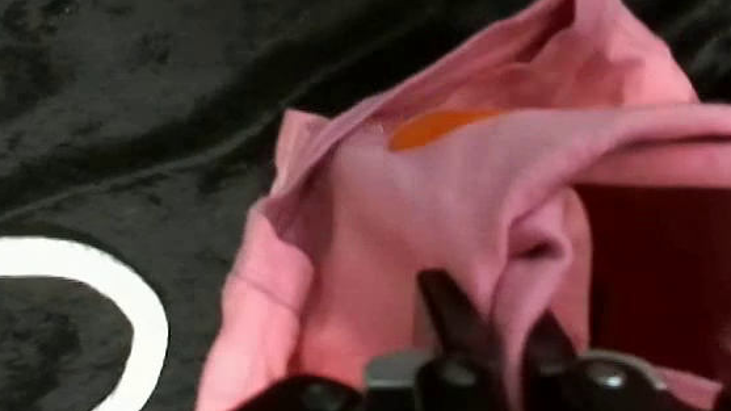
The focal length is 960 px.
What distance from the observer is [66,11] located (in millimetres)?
312

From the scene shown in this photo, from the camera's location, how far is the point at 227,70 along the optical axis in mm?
332

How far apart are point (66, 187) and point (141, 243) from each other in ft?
0.118

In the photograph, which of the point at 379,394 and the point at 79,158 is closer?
the point at 379,394

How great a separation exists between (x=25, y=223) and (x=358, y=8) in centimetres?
14.5

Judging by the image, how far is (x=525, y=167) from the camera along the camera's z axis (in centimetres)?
16.2

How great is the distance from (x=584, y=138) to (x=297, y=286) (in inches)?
2.54

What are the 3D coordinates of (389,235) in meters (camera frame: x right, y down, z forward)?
(0.004, 0.006, 0.180)

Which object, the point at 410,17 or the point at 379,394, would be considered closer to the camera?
the point at 379,394

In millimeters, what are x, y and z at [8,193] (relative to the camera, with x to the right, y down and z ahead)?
(-130, -4, 342)

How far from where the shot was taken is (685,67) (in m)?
0.357

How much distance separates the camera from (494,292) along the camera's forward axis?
0.158 meters

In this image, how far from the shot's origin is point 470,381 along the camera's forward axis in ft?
0.418

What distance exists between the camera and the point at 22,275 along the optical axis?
1.174ft

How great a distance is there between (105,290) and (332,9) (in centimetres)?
13.9

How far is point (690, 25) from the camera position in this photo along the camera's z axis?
351 mm

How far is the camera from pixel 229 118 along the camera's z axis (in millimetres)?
341

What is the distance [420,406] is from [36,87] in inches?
9.63

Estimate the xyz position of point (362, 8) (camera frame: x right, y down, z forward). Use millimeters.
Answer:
(-1, -67, 329)

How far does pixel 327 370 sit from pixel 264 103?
0.168m

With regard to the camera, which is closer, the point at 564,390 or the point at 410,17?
the point at 564,390
